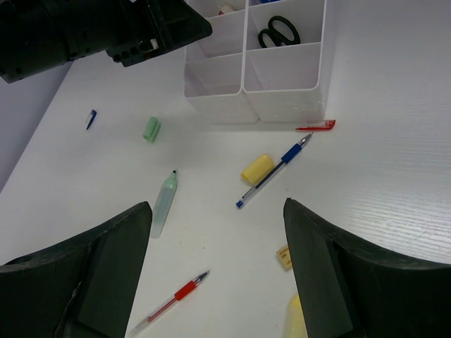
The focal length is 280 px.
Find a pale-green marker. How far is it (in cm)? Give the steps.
Pixel: (168, 190)
Opposite edges: (151, 237), (175, 170)
Size in pixels = √((175 − 151)² + (237 − 170)²) = 71 px
Physical size ≈ 10.6 cm
Depth = focal length × physical size / size in pixels = 280 × 10.6 / 71 = 41.8 cm
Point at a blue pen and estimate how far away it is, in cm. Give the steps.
Pixel: (298, 147)
Opposite edges: (237, 207), (312, 133)
Size in pixels = √((312 − 237)² + (207 − 133)²) = 105 px
Physical size ≈ 13.6 cm
Depth = focal length × physical size / size in pixels = 280 × 13.6 / 105 = 36.3 cm
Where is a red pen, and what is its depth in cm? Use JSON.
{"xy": [193, 284], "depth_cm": 34.5}
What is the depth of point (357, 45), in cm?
38.8
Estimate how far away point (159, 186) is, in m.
0.443
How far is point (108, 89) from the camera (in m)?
0.626
